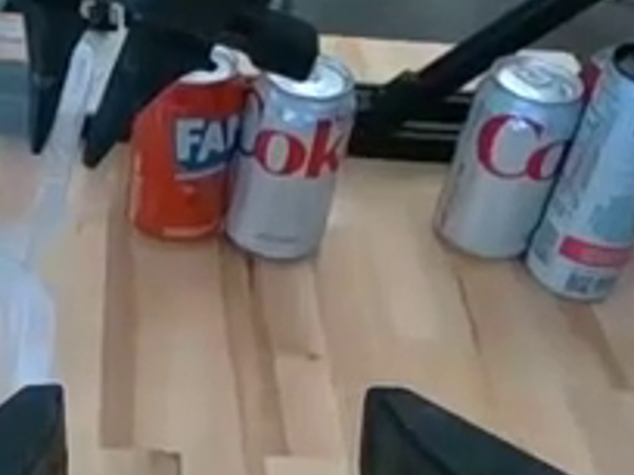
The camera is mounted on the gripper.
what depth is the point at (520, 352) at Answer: 0.633 m.
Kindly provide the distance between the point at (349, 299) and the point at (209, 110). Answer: 0.149 m.
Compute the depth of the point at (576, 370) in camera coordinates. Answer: 0.630 m.
